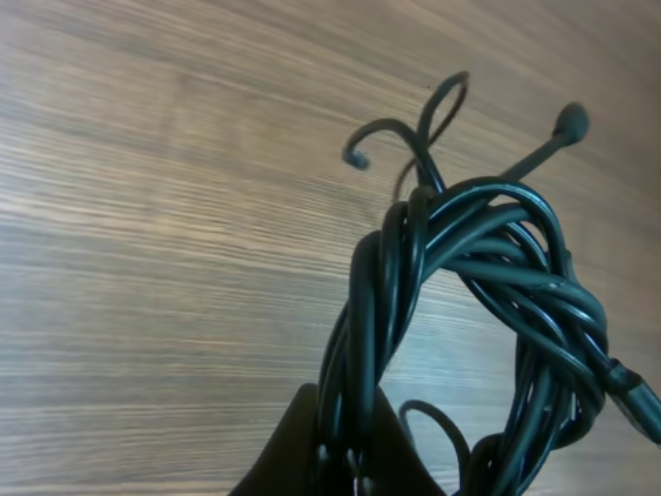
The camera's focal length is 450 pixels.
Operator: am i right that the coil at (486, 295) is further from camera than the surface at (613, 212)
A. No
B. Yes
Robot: A
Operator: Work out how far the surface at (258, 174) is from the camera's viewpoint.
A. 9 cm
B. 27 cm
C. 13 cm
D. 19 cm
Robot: B
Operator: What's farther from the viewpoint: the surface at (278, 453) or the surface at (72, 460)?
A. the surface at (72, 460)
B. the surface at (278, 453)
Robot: A
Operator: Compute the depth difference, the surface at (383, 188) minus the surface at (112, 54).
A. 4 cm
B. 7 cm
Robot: B
